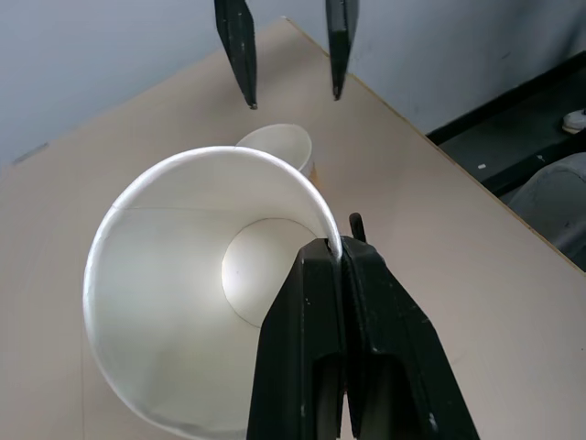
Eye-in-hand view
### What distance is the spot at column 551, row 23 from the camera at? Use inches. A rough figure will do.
37 inches.

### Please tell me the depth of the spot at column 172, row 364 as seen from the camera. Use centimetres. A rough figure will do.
11 centimetres.

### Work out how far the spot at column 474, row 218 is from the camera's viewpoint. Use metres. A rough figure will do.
0.30 metres.

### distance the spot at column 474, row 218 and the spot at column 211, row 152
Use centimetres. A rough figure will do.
28 centimetres.

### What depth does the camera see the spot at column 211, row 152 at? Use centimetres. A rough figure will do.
9 centimetres.

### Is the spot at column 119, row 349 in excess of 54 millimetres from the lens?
Yes.

